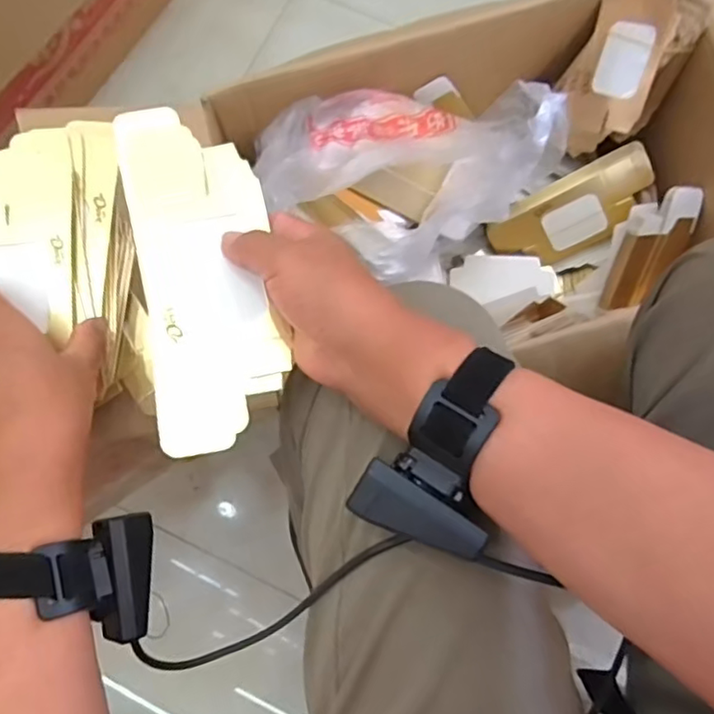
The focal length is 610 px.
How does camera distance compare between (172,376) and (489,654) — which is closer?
(489,654)

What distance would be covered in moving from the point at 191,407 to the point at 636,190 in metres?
0.631

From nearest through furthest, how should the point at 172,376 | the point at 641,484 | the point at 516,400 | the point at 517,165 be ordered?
the point at 641,484 → the point at 516,400 → the point at 172,376 → the point at 517,165

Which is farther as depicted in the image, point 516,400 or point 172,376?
point 172,376

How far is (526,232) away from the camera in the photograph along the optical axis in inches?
31.18

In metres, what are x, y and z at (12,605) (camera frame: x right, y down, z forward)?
(-0.165, 0.119, 0.293)

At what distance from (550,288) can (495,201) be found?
1.021ft

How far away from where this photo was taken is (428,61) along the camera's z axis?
678 millimetres

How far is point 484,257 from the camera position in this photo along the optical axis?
813 millimetres

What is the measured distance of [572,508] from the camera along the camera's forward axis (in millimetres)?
267

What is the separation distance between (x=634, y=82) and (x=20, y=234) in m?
0.621

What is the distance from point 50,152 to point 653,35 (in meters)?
0.592

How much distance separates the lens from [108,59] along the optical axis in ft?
2.910

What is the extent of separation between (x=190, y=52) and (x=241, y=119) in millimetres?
370

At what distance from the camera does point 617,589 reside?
26.2 cm

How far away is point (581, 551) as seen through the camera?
26.8 centimetres

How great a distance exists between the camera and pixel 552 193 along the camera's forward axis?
0.777m

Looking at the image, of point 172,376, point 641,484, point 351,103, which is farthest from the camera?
point 351,103

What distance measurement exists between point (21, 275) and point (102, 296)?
0.056 metres

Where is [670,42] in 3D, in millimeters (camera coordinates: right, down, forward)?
(326, -327, 637)

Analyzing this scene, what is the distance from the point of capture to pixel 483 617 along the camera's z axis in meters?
0.333

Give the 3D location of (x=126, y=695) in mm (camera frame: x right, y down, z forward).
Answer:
(-269, 395, 716)

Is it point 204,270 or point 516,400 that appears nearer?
point 516,400
